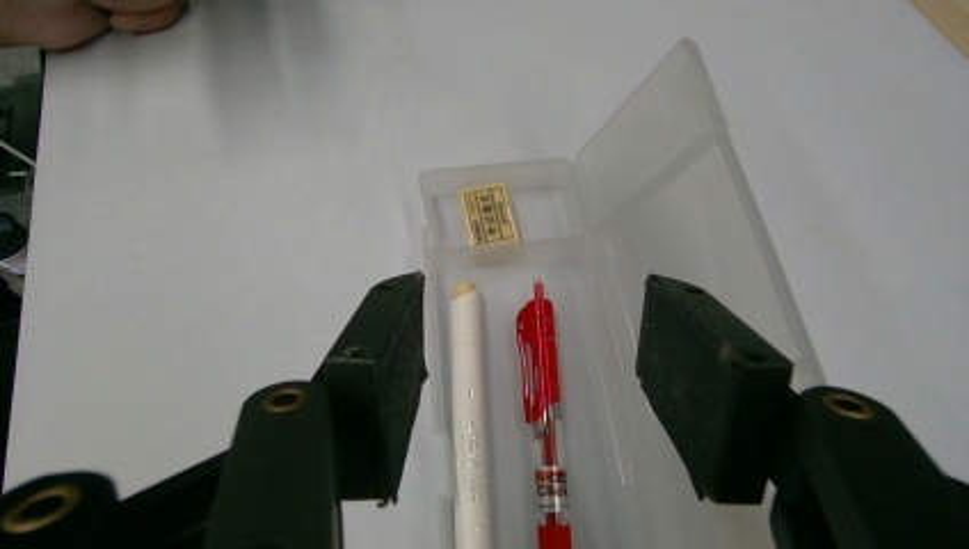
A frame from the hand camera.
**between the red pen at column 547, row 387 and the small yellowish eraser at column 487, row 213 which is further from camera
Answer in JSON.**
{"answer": "small yellowish eraser"}

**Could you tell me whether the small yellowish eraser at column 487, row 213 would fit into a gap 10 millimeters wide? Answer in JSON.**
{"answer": false}

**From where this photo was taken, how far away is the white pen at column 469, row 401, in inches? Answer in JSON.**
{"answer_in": 7.8}

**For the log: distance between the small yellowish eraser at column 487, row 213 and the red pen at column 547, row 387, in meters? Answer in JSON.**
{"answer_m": 0.081}

